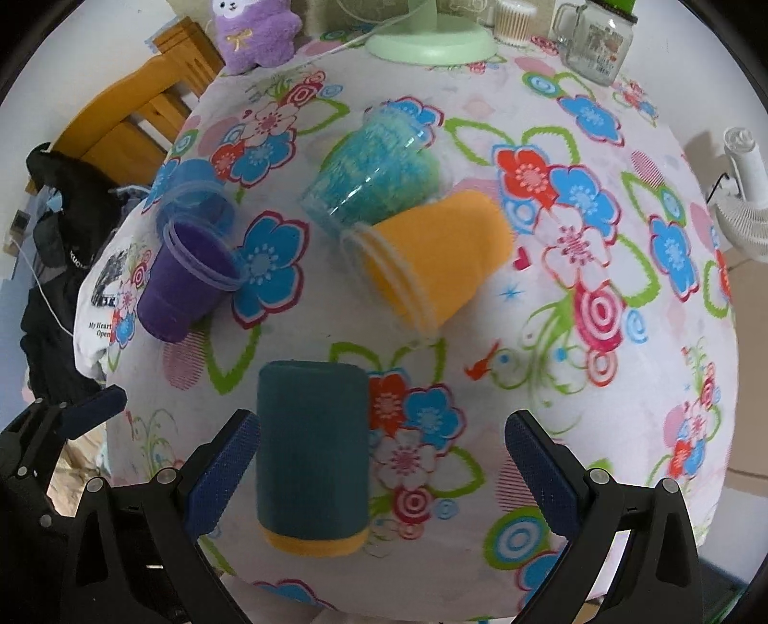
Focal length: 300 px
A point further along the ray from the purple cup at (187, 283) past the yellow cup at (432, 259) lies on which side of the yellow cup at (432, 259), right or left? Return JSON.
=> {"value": "right"}
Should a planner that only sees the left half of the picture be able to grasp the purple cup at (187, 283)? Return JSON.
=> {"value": "yes"}
